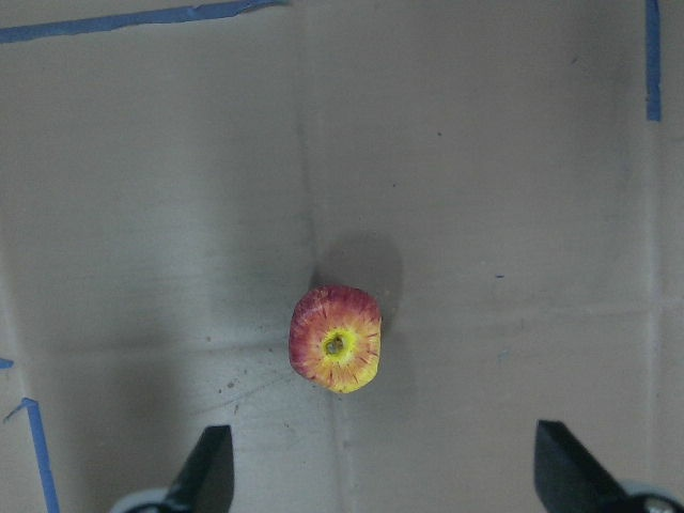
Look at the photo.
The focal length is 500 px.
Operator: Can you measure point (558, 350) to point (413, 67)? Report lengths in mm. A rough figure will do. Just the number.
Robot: 233
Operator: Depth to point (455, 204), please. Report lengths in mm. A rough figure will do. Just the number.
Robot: 357
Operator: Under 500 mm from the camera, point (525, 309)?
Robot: yes
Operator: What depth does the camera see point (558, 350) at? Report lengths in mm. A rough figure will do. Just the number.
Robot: 373
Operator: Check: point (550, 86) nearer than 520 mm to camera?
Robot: yes
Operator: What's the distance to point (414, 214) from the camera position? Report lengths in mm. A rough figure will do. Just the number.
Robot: 358
